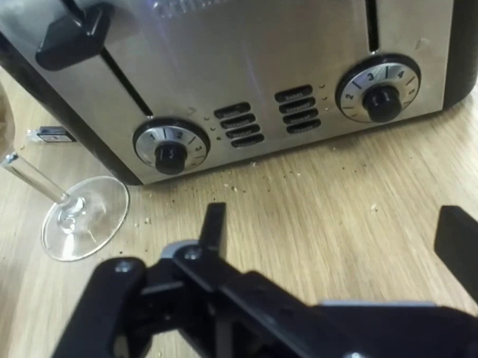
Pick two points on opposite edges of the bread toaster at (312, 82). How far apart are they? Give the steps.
Physical size ≈ 27.3 cm
Opposite edges: (17, 82), (475, 82)
Size in the image = 475 − 17 = 458 px
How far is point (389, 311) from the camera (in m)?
0.094
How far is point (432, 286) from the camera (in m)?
0.211
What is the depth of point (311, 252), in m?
0.242
